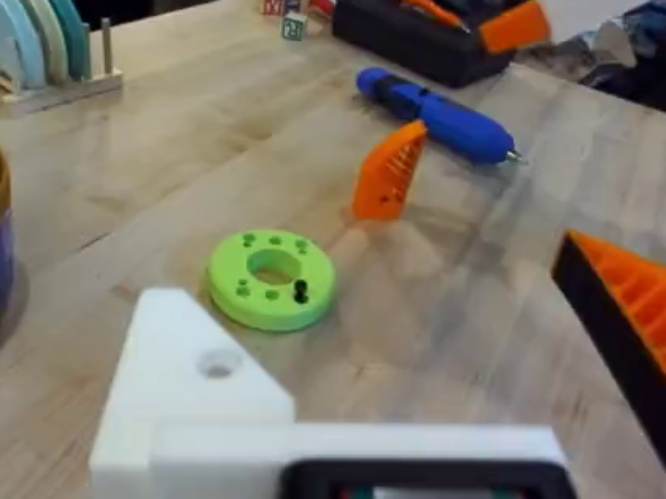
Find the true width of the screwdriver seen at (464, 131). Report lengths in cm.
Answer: Just about 4.2 centimeters.
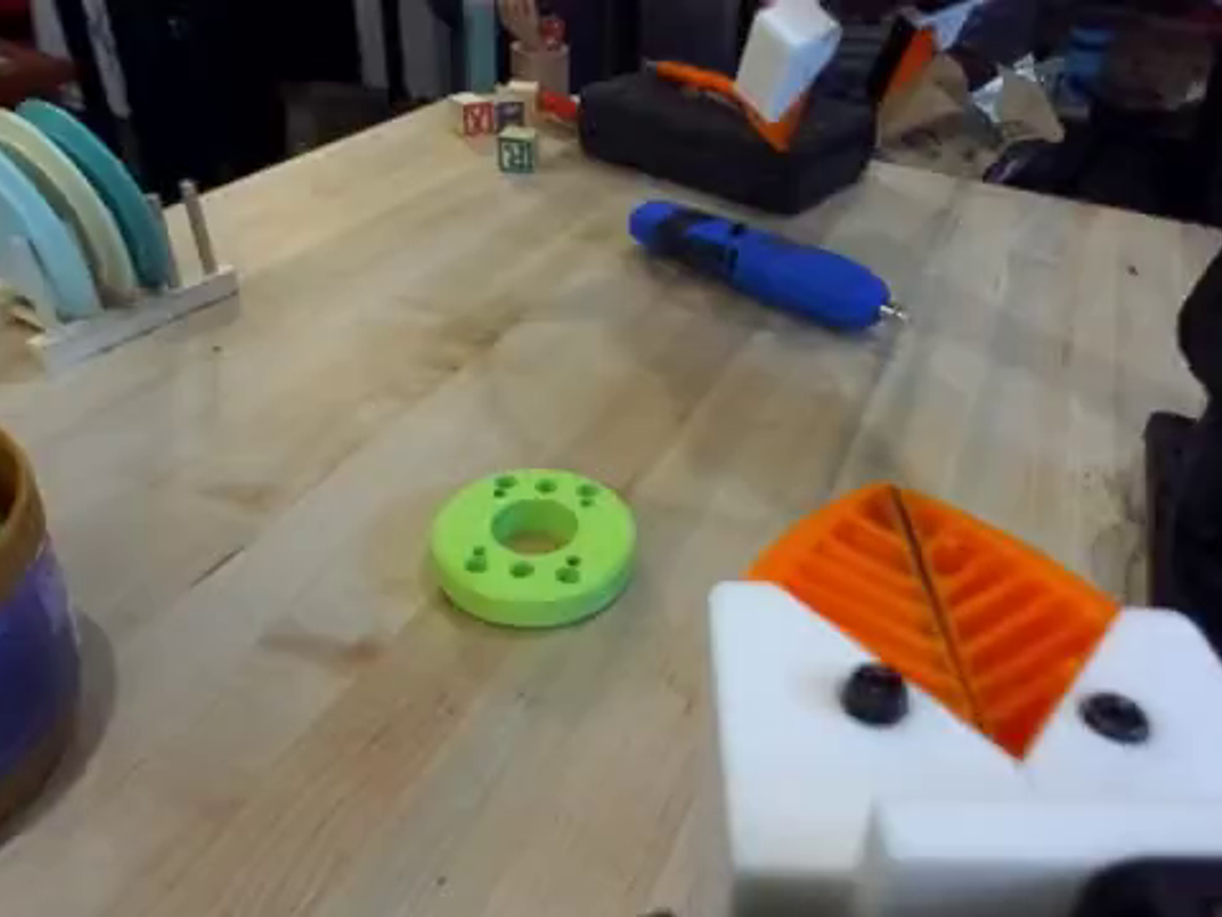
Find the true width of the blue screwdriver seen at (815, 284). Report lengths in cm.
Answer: Just about 4.1 centimeters.
